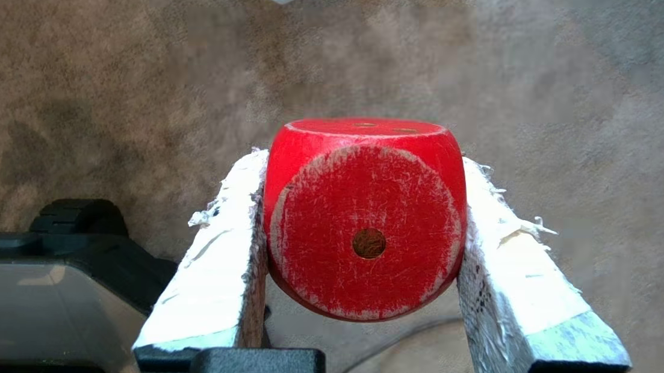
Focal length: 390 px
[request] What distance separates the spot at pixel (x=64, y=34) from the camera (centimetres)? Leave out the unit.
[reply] 52.3
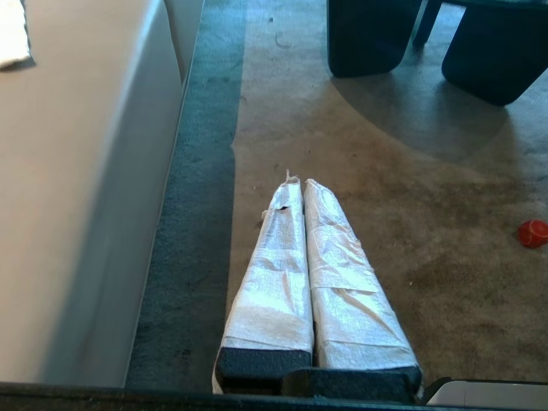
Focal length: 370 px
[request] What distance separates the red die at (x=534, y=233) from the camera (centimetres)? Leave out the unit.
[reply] 85.0
